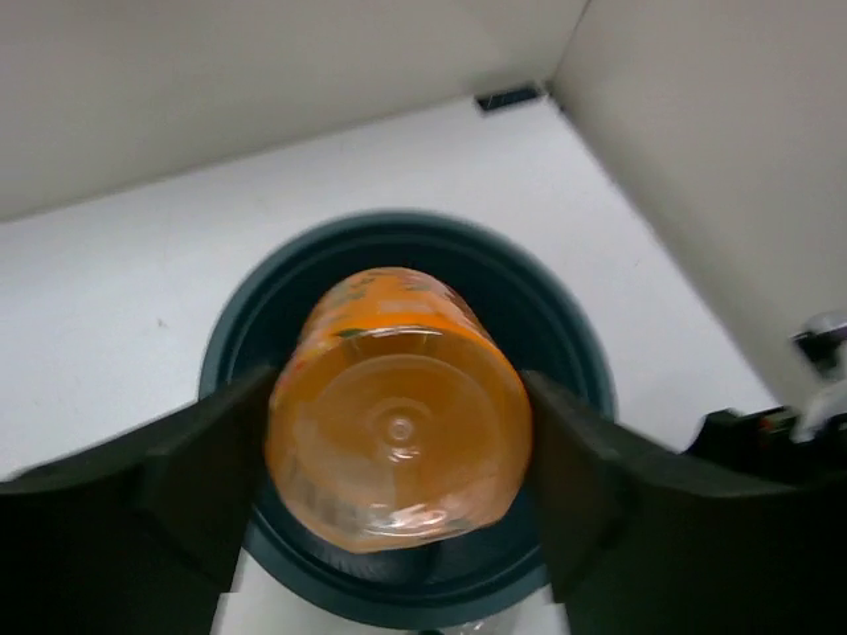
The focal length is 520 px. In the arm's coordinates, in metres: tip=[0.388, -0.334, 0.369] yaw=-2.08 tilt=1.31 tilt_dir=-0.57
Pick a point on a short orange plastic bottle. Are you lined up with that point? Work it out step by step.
Short orange plastic bottle: at (399, 404)
Where the gripper would land if it went straight down: (394, 380)
Offset right in the image ≈ -0.002 m
Offset up in the image ≈ -0.014 m
Image right, in the arm's axes = (cos(yaw), sin(yaw)) = (cos(-2.08), sin(-2.08)) = (-0.487, -0.873)
Image up, in the arm's axes = (-sin(yaw), cos(yaw)) = (0.873, -0.487)
Move = offset right × image right + offset up × image up = -0.002 × (-0.487, -0.873) + (-0.014) × (0.873, -0.487) = (-0.011, 0.009) m
New position = tip + move = (0.388, -0.334) + (-0.011, 0.009) = (0.377, -0.325) m
Length of the move = √((-0.011)² + 0.009²) = 0.014 m
Lined up (within 0.02 m)? 0.014 < 0.02, so yes
